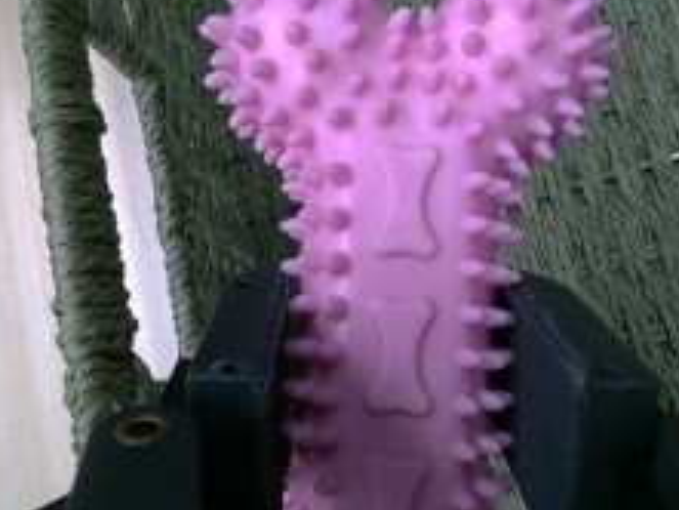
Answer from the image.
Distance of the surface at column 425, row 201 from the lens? About 2.9 in
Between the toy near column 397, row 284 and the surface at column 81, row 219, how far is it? About 2.7 in
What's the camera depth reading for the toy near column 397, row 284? About 2.9 in
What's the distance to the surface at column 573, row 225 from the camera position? About 8.2 in
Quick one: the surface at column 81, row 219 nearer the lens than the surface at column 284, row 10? No
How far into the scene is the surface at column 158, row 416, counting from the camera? About 2.6 in
